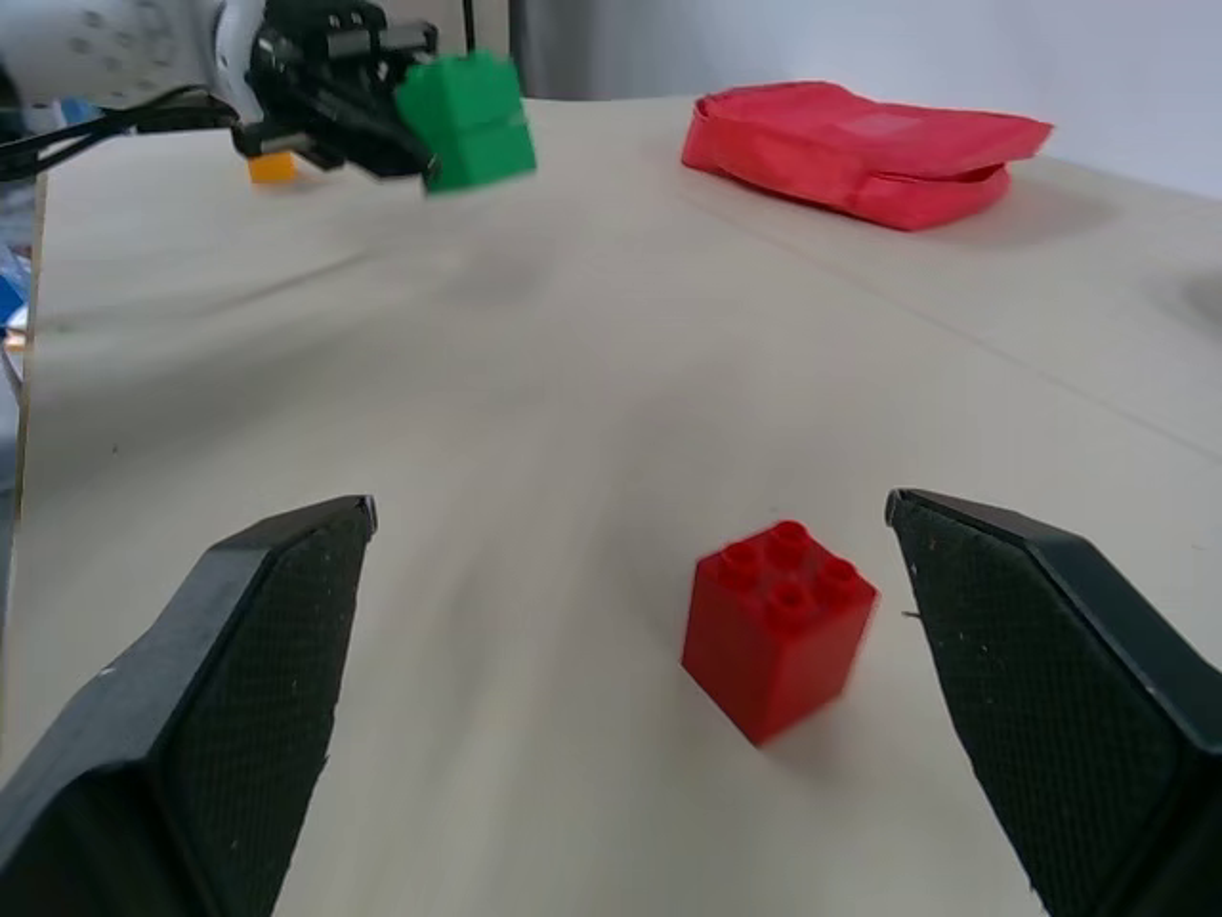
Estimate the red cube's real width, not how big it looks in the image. A grasp on the red cube requires a jaw opening of about 4.6 cm.
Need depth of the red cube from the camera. By my estimate, the red cube is 16.1 cm from the camera.
